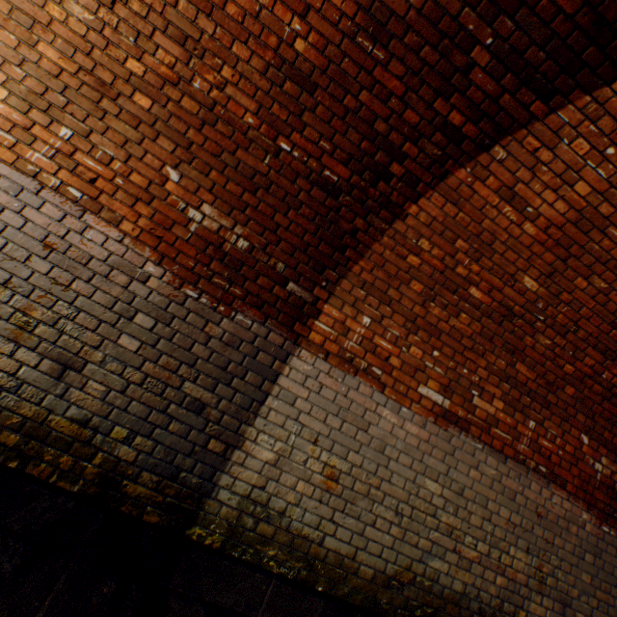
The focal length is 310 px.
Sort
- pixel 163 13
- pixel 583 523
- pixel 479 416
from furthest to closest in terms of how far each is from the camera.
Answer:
1. pixel 583 523
2. pixel 479 416
3. pixel 163 13

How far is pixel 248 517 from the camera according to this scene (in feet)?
7.57

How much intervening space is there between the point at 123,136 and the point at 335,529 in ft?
11.7

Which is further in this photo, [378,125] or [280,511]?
[378,125]

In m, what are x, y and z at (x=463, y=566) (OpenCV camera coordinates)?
(1.40, 2.34, 2.80)

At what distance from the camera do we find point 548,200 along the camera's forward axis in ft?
9.06

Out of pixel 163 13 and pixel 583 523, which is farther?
pixel 583 523

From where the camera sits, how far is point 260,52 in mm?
2434

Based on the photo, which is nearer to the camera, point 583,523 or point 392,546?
point 392,546

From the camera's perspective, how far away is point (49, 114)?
230cm

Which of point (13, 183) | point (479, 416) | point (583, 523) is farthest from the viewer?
point (583, 523)

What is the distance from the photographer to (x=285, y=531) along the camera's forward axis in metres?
2.37

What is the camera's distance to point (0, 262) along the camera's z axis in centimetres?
209

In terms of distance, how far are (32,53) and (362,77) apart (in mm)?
2482

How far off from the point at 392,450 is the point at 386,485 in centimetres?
29

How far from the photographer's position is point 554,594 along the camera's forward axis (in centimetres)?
306

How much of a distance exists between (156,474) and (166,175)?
7.42 ft

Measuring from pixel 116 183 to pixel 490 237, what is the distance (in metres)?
3.28

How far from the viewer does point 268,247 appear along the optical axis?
2666 mm

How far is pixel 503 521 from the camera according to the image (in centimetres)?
301

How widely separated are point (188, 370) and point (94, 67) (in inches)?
95.9

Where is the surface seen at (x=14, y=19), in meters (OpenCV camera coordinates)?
(-2.15, -2.12, 2.26)

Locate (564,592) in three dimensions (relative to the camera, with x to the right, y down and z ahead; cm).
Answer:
(257, 285, 310)
